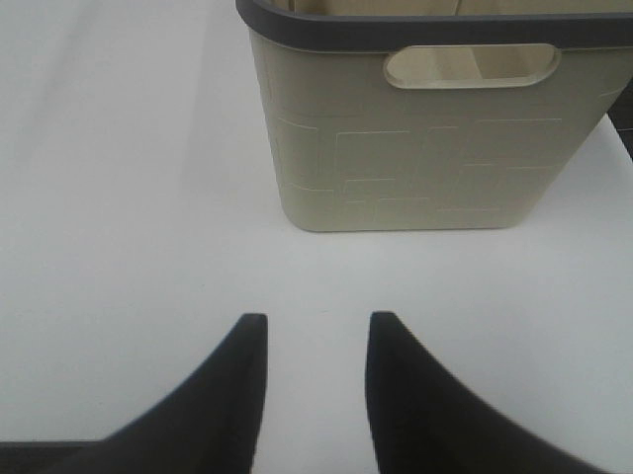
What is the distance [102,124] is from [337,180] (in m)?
0.280

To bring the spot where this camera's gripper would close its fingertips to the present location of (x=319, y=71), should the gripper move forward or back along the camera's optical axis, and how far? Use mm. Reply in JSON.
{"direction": "forward", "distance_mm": 150}

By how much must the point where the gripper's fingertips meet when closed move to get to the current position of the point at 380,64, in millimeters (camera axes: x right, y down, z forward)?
(34, -115, 146)

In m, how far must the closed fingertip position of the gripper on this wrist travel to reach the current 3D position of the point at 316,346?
0.247

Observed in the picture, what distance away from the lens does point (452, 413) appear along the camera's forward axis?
75mm

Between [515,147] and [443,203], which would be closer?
[515,147]

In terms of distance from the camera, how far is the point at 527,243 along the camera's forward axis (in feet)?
1.356

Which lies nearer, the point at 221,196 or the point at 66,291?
the point at 66,291

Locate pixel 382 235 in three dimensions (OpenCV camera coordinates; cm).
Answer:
(5.6, 1.4, 41.7)

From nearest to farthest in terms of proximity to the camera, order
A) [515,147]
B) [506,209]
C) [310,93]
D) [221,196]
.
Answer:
[310,93] < [515,147] < [506,209] < [221,196]

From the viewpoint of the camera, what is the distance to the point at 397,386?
9.0 centimetres

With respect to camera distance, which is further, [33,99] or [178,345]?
[33,99]

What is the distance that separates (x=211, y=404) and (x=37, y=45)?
0.631 meters

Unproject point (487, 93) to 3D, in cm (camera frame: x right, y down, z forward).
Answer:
(9.8, -7.3, 28.7)

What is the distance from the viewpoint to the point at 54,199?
0.441 metres

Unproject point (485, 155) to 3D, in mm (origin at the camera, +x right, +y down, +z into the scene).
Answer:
(114, -43, 335)

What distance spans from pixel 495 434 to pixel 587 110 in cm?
28.4

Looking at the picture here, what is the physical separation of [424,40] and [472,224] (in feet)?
0.658

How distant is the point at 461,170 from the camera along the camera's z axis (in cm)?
34.9

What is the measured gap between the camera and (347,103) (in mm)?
290

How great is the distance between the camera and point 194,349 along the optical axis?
1.178 ft

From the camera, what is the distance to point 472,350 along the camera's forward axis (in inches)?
14.10

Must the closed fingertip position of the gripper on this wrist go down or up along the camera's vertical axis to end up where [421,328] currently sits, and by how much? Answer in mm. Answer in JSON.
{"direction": "down", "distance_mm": 50}

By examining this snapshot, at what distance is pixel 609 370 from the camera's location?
349 millimetres

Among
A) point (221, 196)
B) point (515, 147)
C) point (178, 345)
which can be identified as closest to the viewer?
point (515, 147)

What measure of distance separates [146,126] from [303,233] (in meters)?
0.205

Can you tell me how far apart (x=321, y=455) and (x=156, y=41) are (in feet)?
1.586
